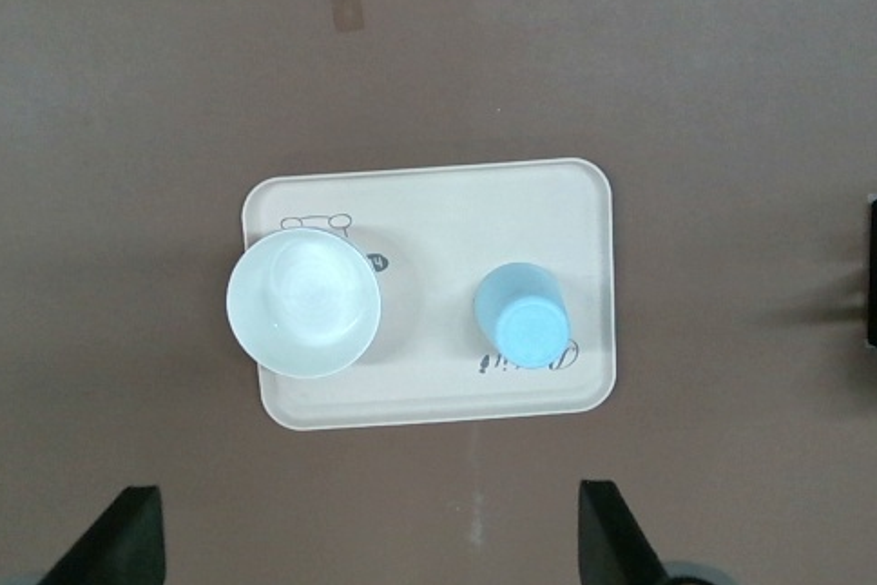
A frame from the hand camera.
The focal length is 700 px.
**Would taping a card over the left half of the image leave the white bowl near (301, 287) mostly uncovered?**
no

**To back off from the light blue cup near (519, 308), should the gripper head right or left in the camera's view?**
left

**Would a rule saying the gripper must be to the right of the light blue cup, in the camera's view, be satisfied?**
no

